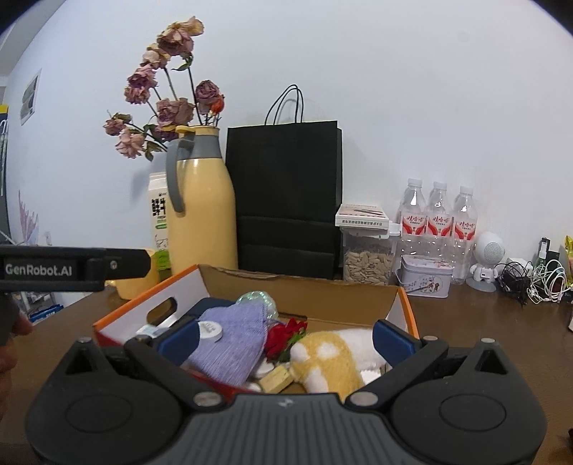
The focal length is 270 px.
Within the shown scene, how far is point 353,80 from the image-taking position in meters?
0.510

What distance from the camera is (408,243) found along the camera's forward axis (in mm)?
540

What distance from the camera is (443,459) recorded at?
32mm

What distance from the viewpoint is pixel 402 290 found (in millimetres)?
334

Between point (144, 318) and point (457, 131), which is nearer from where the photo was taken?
point (144, 318)

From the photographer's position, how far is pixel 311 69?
0.527 meters

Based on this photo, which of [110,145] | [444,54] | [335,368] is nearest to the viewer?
[335,368]

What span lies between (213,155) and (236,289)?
0.810ft

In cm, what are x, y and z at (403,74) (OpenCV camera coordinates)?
(27.1, -42.9, 46.8)

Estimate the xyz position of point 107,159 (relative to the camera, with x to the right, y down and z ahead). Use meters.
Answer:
(-0.685, -0.377, 0.793)

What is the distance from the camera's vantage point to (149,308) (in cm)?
31.5

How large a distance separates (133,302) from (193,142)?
0.293 m

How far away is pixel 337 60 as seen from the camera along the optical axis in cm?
50.2

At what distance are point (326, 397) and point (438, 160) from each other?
62.3 cm

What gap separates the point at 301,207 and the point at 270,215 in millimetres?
69

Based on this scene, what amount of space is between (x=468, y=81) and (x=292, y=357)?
0.695 meters

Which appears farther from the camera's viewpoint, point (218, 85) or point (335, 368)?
point (218, 85)

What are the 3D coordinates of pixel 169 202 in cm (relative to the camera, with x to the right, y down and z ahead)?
(-21.7, -10.2, 44.9)

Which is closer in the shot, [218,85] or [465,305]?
[465,305]

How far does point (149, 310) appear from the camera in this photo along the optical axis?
31.4cm

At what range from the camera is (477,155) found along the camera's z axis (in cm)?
47.2

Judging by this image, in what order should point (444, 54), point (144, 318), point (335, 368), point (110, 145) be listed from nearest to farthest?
point (335, 368), point (144, 318), point (444, 54), point (110, 145)

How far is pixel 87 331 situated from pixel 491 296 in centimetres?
78.7
